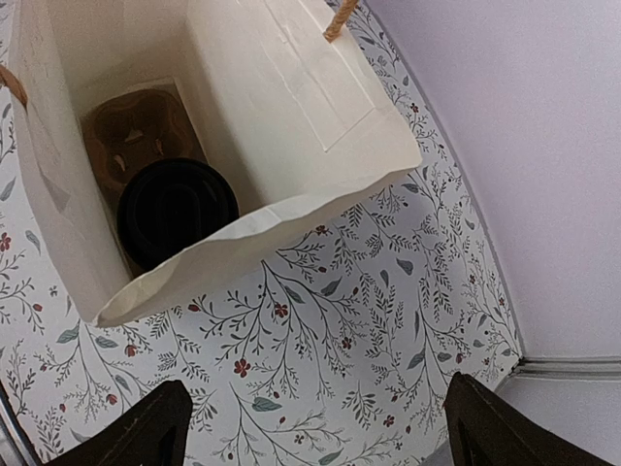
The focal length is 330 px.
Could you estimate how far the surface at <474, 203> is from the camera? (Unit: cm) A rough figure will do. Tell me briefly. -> About 53 cm from the camera.
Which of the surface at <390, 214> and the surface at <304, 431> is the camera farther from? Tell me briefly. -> the surface at <390, 214>
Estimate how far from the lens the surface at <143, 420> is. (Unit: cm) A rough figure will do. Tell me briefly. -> Estimated at 7 cm.
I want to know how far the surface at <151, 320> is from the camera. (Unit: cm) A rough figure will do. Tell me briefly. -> 29 cm from the camera.
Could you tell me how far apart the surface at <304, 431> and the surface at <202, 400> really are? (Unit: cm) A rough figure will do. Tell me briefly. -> That's roughly 12 cm.
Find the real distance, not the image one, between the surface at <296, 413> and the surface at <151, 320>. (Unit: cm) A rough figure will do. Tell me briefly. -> 18 cm
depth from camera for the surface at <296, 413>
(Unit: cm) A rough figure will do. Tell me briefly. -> Maybe 33 cm.
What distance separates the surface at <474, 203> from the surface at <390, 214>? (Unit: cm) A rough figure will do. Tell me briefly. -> That's roughly 20 cm.
